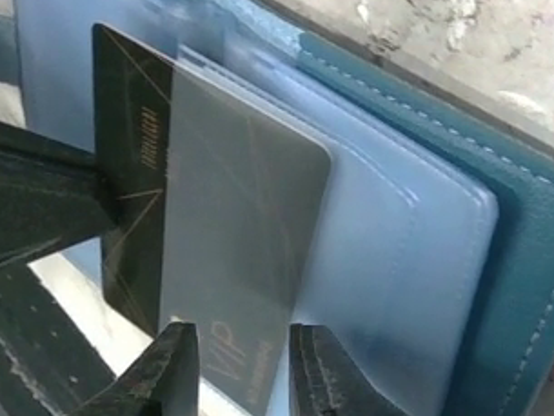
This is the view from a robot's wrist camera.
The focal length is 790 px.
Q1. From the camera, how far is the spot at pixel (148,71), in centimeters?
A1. roughly 15.1 cm

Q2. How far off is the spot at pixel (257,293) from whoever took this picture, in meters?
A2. roughly 0.161 m

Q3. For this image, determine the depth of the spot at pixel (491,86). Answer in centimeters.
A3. roughly 11.4 cm

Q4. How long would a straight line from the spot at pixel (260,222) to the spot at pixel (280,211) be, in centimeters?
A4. roughly 0.6 cm

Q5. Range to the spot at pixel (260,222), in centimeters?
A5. roughly 14.9 cm

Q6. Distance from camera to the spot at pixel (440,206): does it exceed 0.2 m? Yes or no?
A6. no

